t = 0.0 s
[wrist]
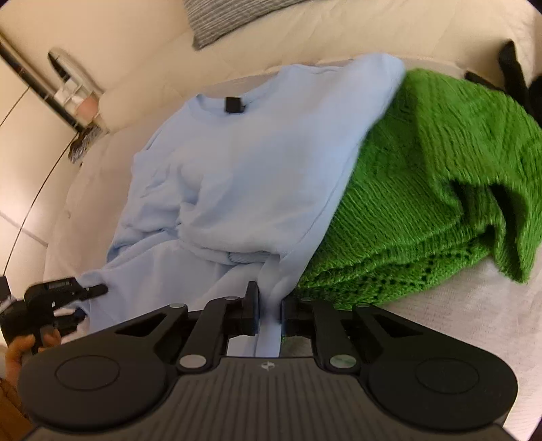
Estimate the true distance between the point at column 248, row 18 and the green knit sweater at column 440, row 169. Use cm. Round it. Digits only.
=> 41
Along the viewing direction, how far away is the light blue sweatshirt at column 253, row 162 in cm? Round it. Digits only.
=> 19
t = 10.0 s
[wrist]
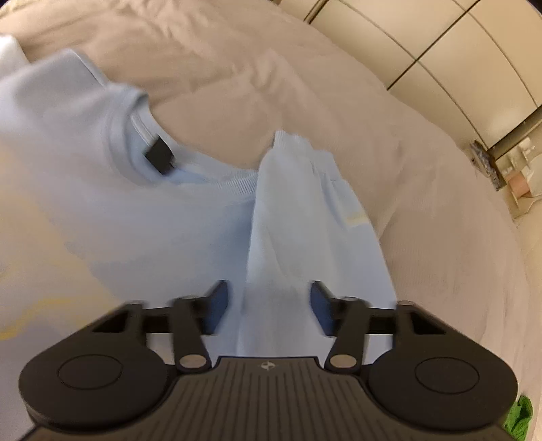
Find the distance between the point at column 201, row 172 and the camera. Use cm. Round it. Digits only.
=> 22
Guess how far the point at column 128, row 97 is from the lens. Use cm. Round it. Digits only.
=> 22
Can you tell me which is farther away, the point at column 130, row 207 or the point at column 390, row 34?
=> point at column 390, row 34
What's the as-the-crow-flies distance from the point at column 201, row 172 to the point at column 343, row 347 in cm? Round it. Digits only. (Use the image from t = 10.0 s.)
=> 19
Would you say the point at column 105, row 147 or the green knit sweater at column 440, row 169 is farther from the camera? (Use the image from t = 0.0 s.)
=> point at column 105, row 147
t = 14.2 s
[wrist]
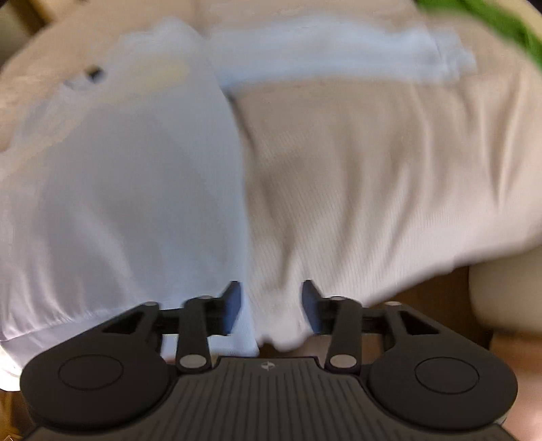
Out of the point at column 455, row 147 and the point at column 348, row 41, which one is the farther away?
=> point at column 348, row 41
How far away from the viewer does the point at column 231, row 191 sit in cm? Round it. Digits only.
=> 23
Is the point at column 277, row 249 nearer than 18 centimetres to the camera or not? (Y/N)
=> N
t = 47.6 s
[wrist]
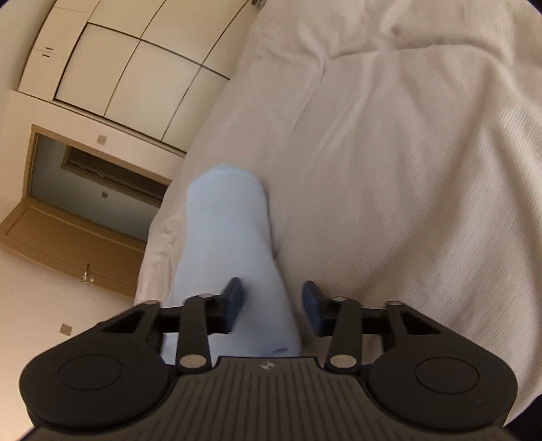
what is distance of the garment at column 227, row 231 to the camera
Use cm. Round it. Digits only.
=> 18
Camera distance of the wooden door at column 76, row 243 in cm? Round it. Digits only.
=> 190
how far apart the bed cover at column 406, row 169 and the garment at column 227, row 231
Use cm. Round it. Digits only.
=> 12
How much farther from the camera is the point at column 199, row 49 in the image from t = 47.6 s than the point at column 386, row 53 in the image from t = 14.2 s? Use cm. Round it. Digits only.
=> 131
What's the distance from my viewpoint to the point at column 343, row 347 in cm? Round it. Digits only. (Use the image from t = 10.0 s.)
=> 6
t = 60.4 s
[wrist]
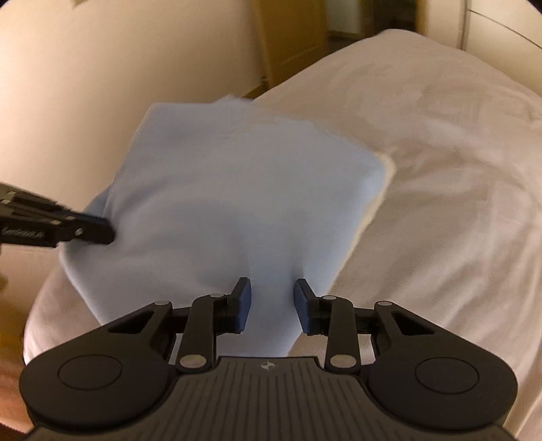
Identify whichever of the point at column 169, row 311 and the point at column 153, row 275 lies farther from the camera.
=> point at column 153, row 275
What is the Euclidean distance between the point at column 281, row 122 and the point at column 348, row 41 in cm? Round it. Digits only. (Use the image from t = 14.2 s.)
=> 18
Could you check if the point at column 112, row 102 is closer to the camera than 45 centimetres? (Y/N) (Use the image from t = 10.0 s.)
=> Y
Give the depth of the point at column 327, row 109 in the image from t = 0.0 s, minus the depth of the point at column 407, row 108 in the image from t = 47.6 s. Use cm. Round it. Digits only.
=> 5
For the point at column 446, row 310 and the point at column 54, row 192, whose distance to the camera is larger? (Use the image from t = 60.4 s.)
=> point at column 54, row 192
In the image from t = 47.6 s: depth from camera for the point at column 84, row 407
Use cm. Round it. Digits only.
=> 3
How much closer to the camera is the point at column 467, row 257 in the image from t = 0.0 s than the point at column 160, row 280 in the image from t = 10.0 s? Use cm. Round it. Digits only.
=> 4
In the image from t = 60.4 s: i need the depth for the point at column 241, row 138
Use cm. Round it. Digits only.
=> 21
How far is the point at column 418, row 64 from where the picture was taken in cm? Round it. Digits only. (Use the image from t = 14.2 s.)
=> 25
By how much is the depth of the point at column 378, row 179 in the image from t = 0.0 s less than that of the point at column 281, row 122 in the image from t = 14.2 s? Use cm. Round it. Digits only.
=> 9
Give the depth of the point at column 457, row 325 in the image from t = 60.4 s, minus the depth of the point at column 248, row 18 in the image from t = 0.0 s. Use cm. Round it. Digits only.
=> -12
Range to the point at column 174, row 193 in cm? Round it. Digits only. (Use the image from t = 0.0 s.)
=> 31
